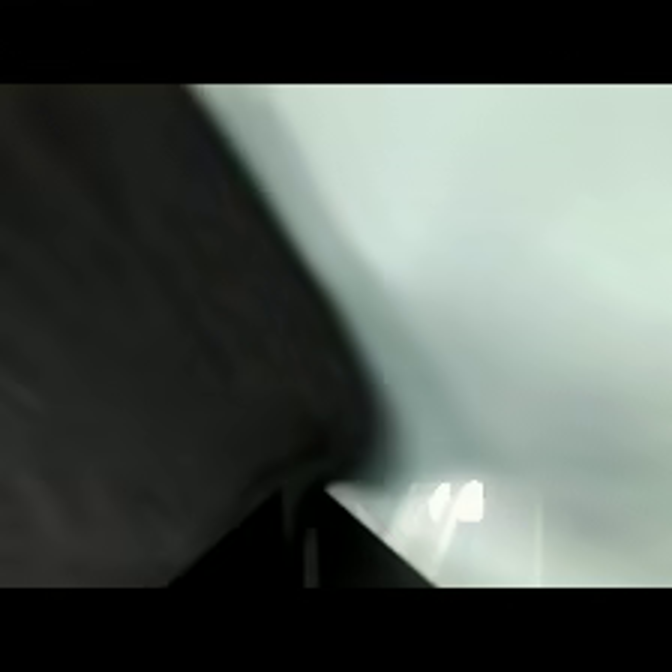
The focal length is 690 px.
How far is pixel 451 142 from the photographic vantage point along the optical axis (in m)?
0.116

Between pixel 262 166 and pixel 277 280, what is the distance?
26 millimetres

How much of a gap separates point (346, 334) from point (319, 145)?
43mm

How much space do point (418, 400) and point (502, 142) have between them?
61 millimetres

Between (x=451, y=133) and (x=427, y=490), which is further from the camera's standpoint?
(x=427, y=490)

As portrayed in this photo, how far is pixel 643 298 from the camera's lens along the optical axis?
11.4 cm

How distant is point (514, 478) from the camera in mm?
150

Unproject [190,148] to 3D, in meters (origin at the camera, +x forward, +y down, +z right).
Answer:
(0.146, -0.048, -0.021)

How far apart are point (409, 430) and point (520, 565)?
4.2 cm

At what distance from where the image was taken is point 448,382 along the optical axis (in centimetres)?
14.5

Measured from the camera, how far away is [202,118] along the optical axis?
0.462 feet

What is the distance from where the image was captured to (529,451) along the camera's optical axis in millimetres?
144

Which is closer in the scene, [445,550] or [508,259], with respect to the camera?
[508,259]

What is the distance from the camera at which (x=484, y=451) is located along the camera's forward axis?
5.94 inches

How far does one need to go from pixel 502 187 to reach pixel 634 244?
0.023 m

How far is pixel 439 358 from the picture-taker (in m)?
0.143

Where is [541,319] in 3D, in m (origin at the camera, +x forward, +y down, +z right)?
(0.126, -0.010, 0.046)

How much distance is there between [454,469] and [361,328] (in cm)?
4.0

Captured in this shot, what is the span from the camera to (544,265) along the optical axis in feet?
0.392

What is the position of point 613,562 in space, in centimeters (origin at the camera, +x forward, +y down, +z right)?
(14.7, 4.0, 6.9)
